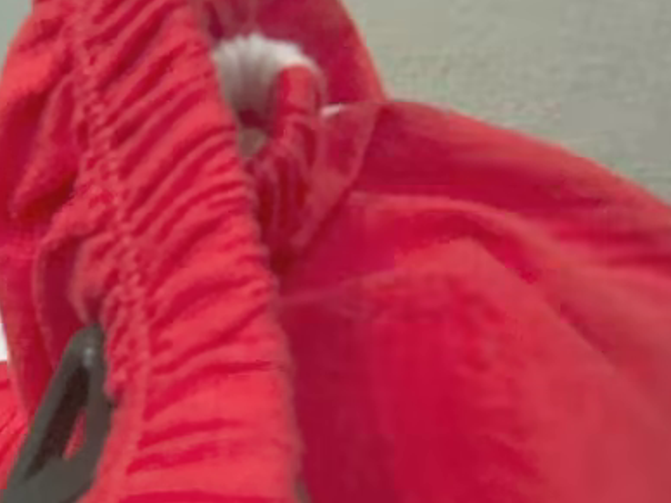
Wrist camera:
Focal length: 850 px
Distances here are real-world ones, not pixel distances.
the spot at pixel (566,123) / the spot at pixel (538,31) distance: 58 millimetres.
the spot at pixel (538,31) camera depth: 309 millimetres.
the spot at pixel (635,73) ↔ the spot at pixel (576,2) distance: 54 millimetres.
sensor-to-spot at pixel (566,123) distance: 264 millimetres.
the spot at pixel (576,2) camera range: 317 millimetres.
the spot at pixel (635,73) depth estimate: 275 millimetres.
